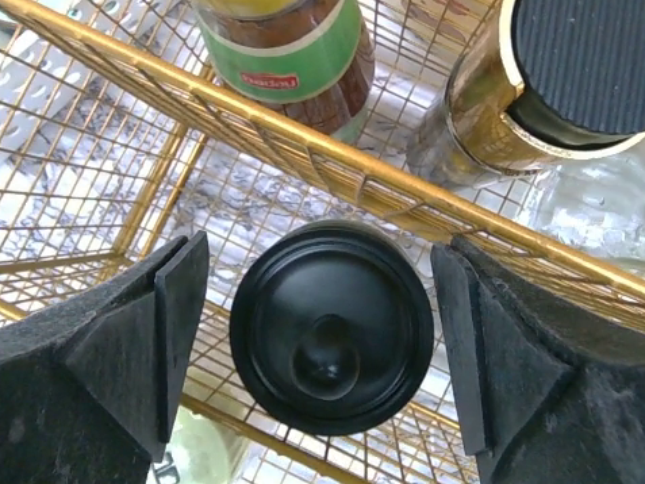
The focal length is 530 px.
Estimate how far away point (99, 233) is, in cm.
31.0
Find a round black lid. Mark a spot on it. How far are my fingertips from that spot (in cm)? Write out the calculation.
Where the fingertips would meet: at (322, 249), depth: about 14.9 cm
Round black lid: at (331, 314), depth: about 15.2 cm
Forward = object depth - fingertip depth = 15.2 - 14.9 = 0.3 cm
Right of the fingertips: about 0.2 cm
Down from the fingertips: about 1.9 cm
Distance = sqrt(forward^2 + right^2 + down^2) = sqrt(0.3^2 + 0.2^2 + 1.9^2) = 1.9 cm
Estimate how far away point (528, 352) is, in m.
0.078
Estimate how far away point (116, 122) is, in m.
0.313
